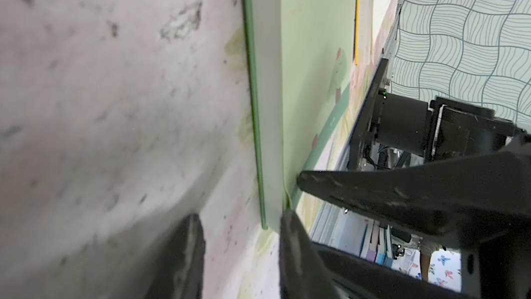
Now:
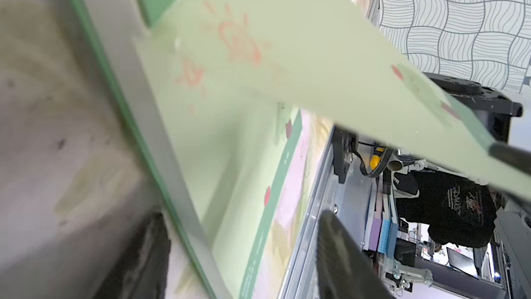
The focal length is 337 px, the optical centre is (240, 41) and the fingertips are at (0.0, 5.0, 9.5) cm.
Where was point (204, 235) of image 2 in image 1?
[282, 136]
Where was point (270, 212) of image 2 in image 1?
[315, 157]
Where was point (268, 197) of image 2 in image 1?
[315, 143]
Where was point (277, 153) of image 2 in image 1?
[327, 110]
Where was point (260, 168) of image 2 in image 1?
[317, 115]
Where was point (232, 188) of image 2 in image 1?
[301, 115]
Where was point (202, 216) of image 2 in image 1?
[285, 121]
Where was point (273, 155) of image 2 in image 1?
[325, 110]
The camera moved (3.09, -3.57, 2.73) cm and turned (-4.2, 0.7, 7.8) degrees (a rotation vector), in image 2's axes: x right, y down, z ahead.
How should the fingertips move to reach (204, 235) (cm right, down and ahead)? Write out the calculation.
In image 1: (282, 136)
Lens distortion: small
Without the rotation = (282, 136) rotated by (4.2, -0.7, -7.8) degrees = (288, 104)
Disparity in y = 104 - 235 = -131 px
Pixels from centre = 104 - 41 = 63 px
Depth = (focal length * move down - pixels from centre * move ahead) / disparity = (337 * (-3.57) - 63 * 2.73) / (-131) = (-1203.09 - 171.99) / (-131) = -1375.08 / (-131) = 10.5 cm
Right of the camera ≈ -1.1 cm
Down from the camera ≈ 5.7 cm
Offset = (right, down, depth) - fingertips = (-1.1, 5.7, 10.5) - (0.0, 5.0, 9.5) = (-1.1, 0.7, 1.0) cm
Between the fingers? maybe
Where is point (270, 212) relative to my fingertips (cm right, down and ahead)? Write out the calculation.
In image 1: (315, 157)
Lens distortion: small
Without the rotation = (315, 157) rotated by (4.2, -0.7, -7.8) degrees = (322, 119)
Disparity in y = 119 - 212 = -93 px
Pixels from centre = 119 - 41 = 78 px
Depth = (focal length * move down - pixels from centre * move ahead) / disparity = (337 * (-3.57) - 78 * 2.73) / (-93) = (-1203.09 - 212.94) / (-93) = -1416.03 / (-93) = 15.2 cm
Right of the camera ≈ 1.4 cm
Down from the camera ≈ 7.2 cm
Offset = (right, down, depth) - fingertips = (1.4, 7.2, 15.2) - (0.0, 5.0, 9.5) = (1.4, 2.2, 5.7) cm
Between the fingers? no
